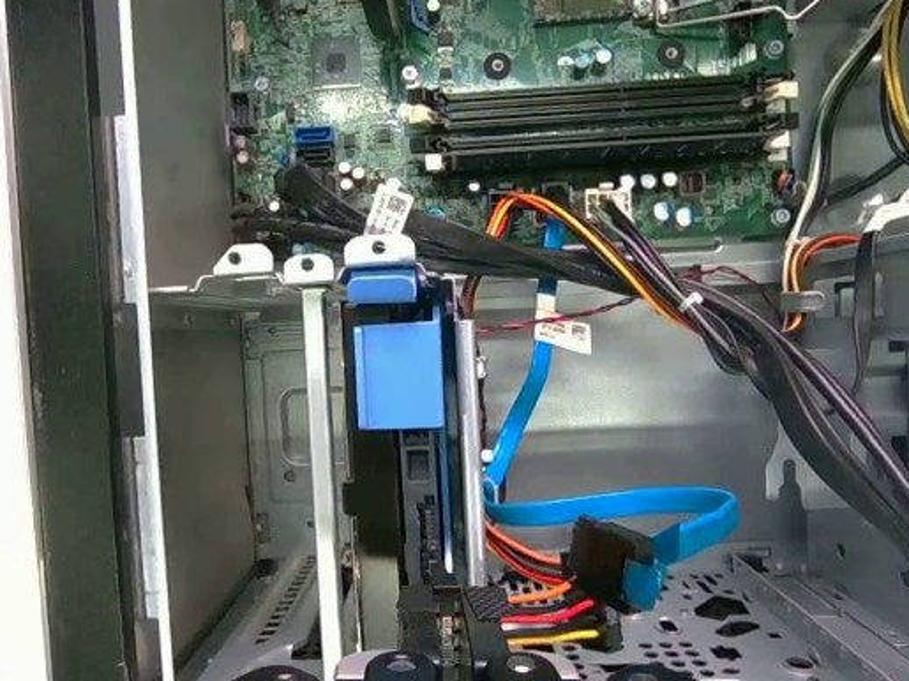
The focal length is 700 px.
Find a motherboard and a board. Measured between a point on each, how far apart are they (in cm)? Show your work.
Motherboard: pixel (472, 60), depth ≈ 30.9 cm
Board: pixel (311, 64), depth ≈ 31.2 cm
Difference across the image ≈ 7.1 cm
Depth difference = 31.2 - 30.9 = 0.3 cm
Total distance = √(difference across the image² + depth difference²) = √(7.1² + 0.3²) = 7.1 cm
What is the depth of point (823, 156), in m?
0.298
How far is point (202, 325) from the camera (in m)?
0.269
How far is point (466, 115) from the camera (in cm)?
30.3
